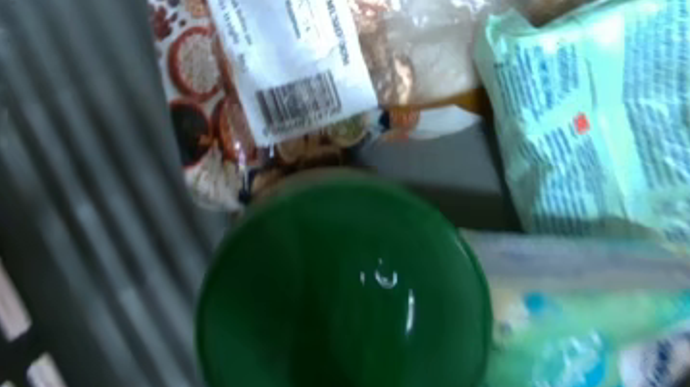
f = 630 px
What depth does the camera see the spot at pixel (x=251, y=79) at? approximately 18.6 centimeters
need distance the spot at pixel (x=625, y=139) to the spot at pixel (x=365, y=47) approximately 8.7 centimeters
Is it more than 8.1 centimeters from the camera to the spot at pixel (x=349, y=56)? yep
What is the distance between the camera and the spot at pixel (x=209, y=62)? approximately 19.0 centimeters
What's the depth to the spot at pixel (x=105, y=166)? approximately 21.3 centimeters
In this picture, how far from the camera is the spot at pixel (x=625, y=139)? approximately 20.1 centimeters
